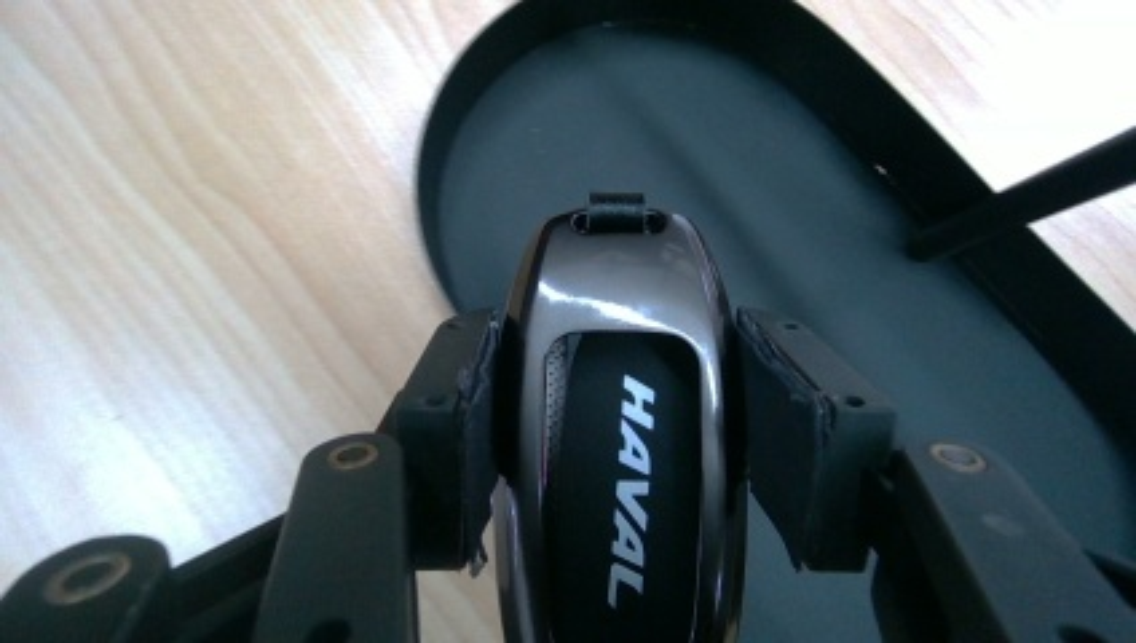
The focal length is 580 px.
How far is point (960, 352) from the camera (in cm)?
20.1
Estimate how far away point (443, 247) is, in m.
0.208
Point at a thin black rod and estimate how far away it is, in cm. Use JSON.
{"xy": [1099, 170], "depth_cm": 13.7}
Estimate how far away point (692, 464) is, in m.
0.085
